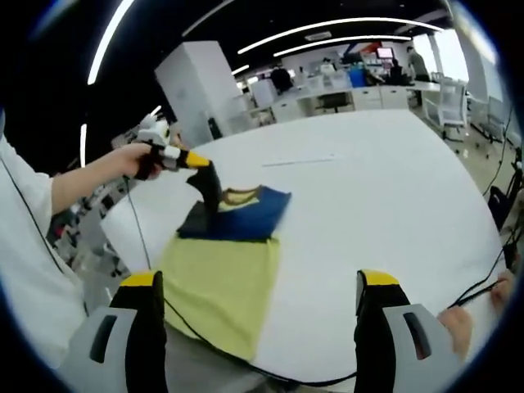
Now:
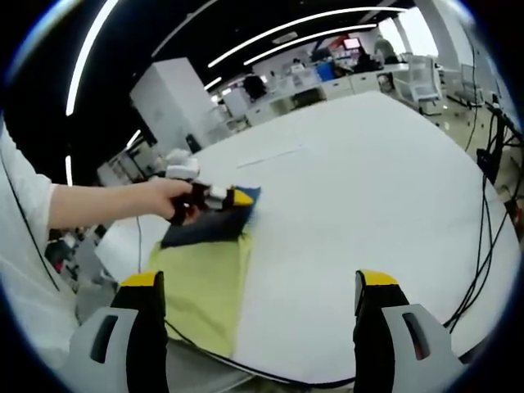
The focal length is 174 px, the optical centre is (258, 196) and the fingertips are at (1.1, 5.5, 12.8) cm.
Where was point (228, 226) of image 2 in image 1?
[254, 227]
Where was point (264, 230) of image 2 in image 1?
[292, 235]
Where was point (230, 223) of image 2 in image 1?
[257, 225]
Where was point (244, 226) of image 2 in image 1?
[273, 231]
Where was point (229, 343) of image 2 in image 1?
[252, 346]
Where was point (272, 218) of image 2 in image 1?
[299, 223]
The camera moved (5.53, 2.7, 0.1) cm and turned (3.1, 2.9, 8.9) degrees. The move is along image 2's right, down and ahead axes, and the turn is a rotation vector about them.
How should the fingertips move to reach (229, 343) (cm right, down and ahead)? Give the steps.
Same point in image 1: (252, 346)
Lens distortion: too large to triangulate
Depth by eye ≈ 17.5 cm
Right of the camera ≈ -4.1 cm
Down from the camera ≈ 20.2 cm
From the fingertips = (right, down, depth) - fingertips = (-4.1, 20.2, 17.5) - (1.1, 5.5, 12.8) = (-5.2, 14.7, 4.7) cm
Would the fingertips close on that exact spot? no
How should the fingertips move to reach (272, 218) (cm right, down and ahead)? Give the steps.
Same point in image 1: (299, 223)
Lens distortion: too large to triangulate
Depth by eye ≈ 35.3 cm
Right of the camera ≈ 2.7 cm
Down from the camera ≈ 4.3 cm
From the fingertips = (right, down, depth) - fingertips = (2.7, 4.3, 35.3) - (1.1, 5.5, 12.8) = (1.6, -1.2, 22.5) cm
Would the fingertips close on that exact spot? no
